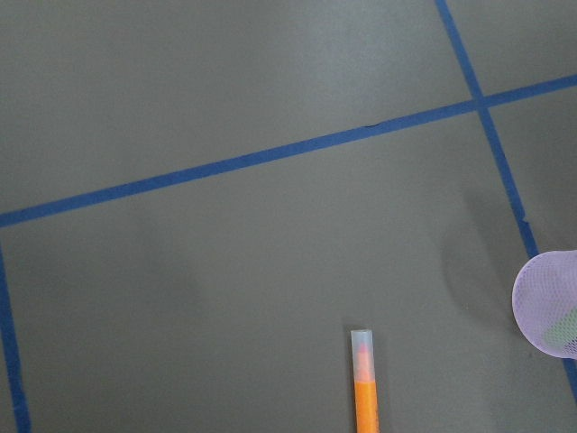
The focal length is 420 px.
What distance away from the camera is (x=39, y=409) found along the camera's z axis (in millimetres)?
278

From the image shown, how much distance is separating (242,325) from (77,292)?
11.6 centimetres

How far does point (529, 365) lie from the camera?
295 mm

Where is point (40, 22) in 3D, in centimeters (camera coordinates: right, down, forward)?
(-18.9, -14.9, 31.6)

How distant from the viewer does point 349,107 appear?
1.039 feet

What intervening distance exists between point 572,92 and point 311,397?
305 millimetres

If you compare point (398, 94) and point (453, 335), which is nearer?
point (453, 335)

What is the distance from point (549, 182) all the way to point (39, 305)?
380 mm

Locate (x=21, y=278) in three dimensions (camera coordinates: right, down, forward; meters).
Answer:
(-0.186, 0.042, 0.290)

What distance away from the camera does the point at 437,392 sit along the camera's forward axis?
0.29m

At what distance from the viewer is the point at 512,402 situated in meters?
0.29

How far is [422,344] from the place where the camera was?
294 millimetres

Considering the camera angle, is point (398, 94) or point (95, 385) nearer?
point (95, 385)

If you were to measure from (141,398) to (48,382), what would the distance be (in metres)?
0.06

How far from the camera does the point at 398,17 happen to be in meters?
0.33

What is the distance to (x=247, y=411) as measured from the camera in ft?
0.93

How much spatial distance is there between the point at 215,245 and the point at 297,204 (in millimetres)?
65

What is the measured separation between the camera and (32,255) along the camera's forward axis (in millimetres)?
292

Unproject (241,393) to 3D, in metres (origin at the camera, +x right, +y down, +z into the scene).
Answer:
(-0.032, 0.120, 0.285)

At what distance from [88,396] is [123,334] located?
0.05 metres
